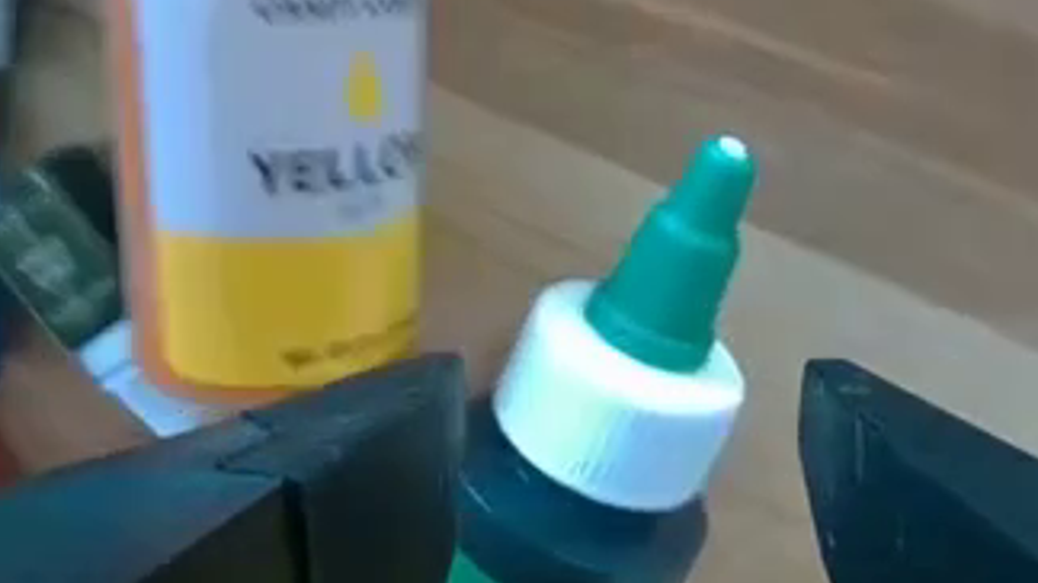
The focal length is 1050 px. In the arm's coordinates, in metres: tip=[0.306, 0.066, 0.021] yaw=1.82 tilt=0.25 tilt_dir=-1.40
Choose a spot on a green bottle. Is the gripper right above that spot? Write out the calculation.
Green bottle: pixel (591, 507)
Where the gripper would land: (657, 379)
Error right in the image ≈ -0.006 m
Error up in the image ≈ -0.016 m
Image right, in the arm's axes = (cos(yaw), sin(yaw)) = (cos(1.82), sin(1.82)) = (-0.247, 0.969)
Image up, in the arm's axes = (-sin(yaw), cos(yaw)) = (-0.969, -0.247)
Move = error right × image right + error up × image up = -0.006 × (-0.247, 0.969) + (-0.016) × (-0.969, -0.247) = (0.017, -0.002) m
Goal = tip + move = (0.306, 0.066) + (0.017, -0.002) = (0.323, 0.064) m
Length of the move = √(0.017² + (-0.002)²) = 0.017 m
Lined up (within 0.02 m)? 0.017 < 0.02, so yes
